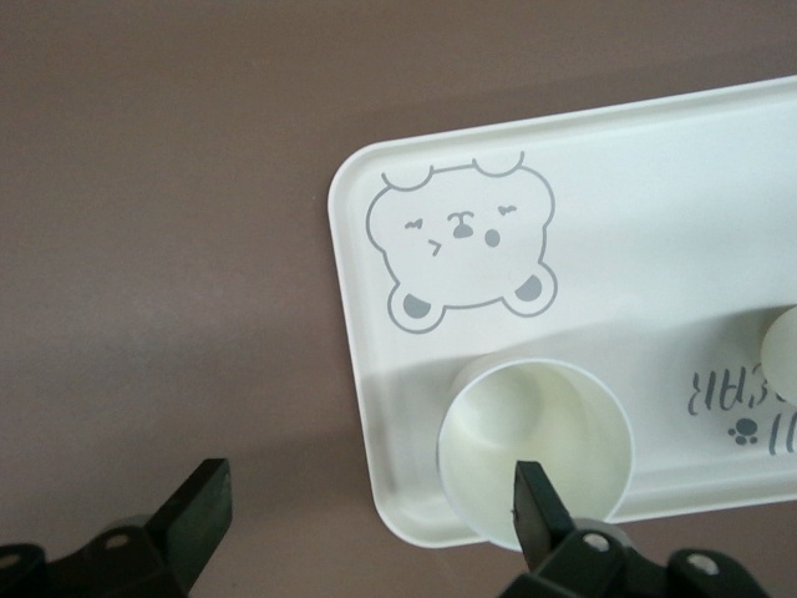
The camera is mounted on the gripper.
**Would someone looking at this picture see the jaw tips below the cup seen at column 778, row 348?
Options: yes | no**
yes

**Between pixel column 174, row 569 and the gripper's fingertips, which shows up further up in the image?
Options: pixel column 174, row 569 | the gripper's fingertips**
the gripper's fingertips

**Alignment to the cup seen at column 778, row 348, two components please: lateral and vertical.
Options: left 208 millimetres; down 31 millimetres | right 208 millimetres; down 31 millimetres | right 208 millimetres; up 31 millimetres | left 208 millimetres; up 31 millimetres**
right 208 millimetres; up 31 millimetres

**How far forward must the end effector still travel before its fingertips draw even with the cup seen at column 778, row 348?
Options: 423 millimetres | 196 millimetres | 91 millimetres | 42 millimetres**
91 millimetres

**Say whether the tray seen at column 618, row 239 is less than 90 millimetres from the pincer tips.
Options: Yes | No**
No

